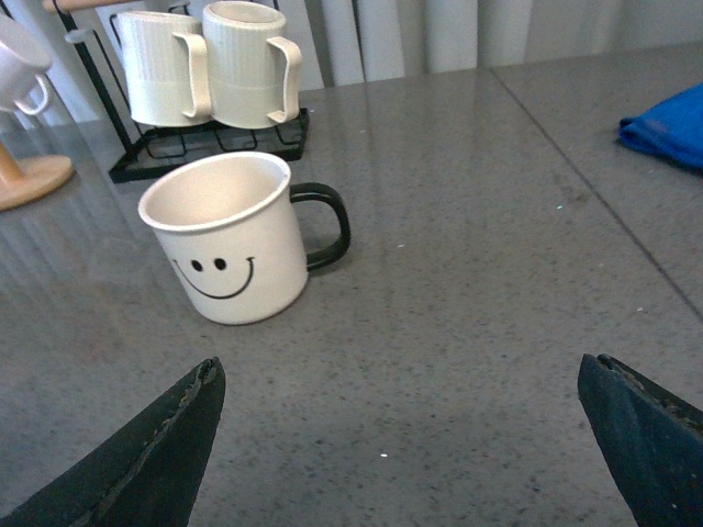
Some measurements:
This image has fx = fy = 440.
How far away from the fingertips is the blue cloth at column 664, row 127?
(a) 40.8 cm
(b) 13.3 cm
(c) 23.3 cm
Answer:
(a)
